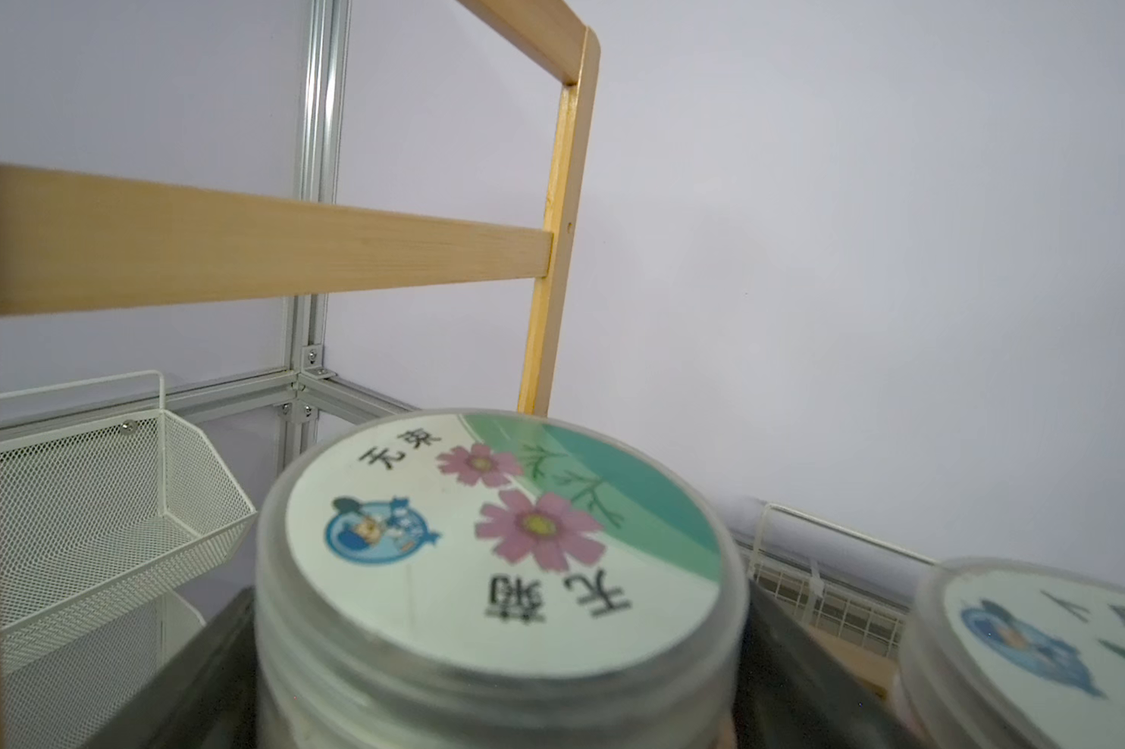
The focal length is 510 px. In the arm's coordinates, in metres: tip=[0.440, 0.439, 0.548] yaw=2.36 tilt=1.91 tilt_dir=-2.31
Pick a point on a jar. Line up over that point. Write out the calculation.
Jar: at (496, 529)
Going straight down, the gripper lands at: (493, 610)
Offset right in the picture: about -0.002 m
Offset up in the picture: about -0.011 m, after correcting for the viewing angle (in raw pixels, the point is above the landing spot)
Picture right, in the arm's axes = (cos(yaw), sin(yaw)) = (cos(2.36), sin(2.36)) = (-0.710, 0.704)
Picture up, in the arm's axes = (-sin(yaw), cos(yaw)) = (-0.704, -0.710)
Move = offset right * picture right + offset up * picture up = -0.002 * (-0.710, 0.704) + (-0.011) * (-0.704, -0.710) = (0.009, 0.006) m
Target = tip + move = (0.440, 0.439) + (0.009, 0.006) = (0.449, 0.445) m
Distance to move = sqrt(0.009^2 + 0.006^2) = 0.011 m
Lined up already (within 0.02 m)? 0.011 < 0.02, so yes
